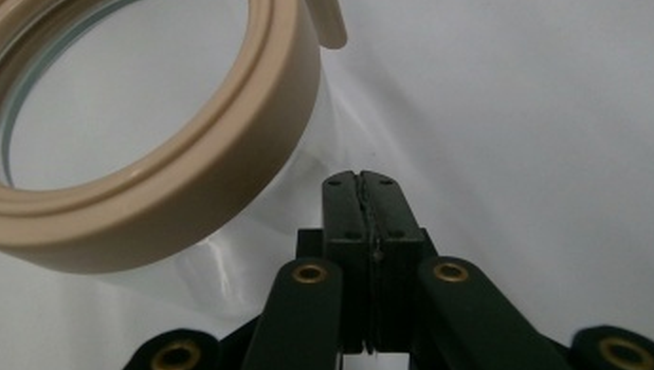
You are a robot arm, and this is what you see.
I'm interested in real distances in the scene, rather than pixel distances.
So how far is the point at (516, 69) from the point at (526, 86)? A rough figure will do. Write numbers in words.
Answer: one centimetre
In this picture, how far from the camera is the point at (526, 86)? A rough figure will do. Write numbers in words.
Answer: sixteen centimetres
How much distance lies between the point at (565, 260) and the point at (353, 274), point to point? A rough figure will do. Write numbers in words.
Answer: nine centimetres
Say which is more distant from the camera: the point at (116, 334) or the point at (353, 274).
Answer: the point at (116, 334)
